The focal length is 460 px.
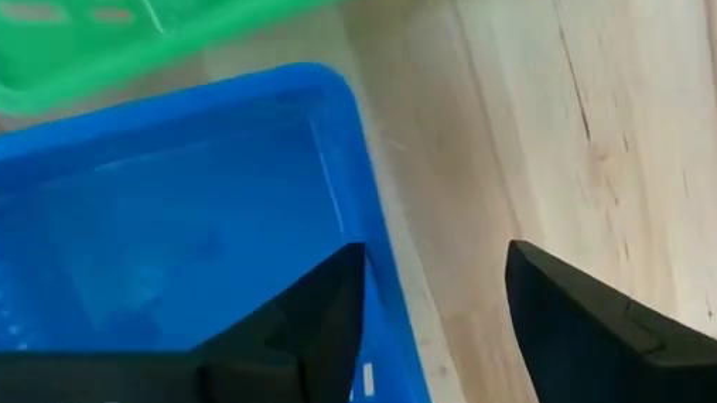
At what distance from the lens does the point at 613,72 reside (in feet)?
0.438

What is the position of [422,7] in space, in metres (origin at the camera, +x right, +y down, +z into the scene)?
(0.018, -0.056, 0.129)

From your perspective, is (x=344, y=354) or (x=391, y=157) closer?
(x=344, y=354)

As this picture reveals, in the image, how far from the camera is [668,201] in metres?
0.146

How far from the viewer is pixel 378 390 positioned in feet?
0.530

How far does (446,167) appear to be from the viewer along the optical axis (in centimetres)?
14.3

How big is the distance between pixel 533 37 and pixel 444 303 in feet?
0.297

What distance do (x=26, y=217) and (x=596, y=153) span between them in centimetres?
17.4

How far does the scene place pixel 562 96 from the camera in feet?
0.446

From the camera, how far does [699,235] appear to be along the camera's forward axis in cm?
15.0

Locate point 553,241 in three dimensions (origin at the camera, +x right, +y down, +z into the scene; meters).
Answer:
(0.066, 0.013, 0.150)

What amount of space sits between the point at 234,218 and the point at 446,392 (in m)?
0.098

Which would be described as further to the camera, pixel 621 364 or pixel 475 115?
pixel 475 115

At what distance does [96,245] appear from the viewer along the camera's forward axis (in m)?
0.144

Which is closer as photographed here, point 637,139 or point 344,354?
point 344,354

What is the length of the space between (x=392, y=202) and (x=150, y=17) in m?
0.088

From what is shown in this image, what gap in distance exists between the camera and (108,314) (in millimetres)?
152

